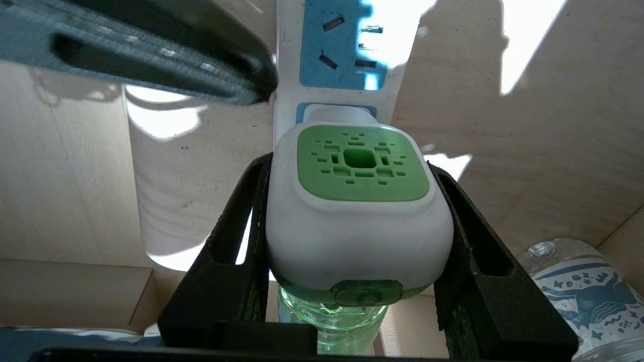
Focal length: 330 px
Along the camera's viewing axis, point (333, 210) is 79mm out.
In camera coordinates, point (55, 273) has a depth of 1292mm.
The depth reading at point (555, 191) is 223mm.
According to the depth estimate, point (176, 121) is 177mm from the camera.
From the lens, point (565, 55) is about 164mm away.
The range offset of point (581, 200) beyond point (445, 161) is 32mm.
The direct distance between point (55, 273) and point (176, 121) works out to 1544mm.
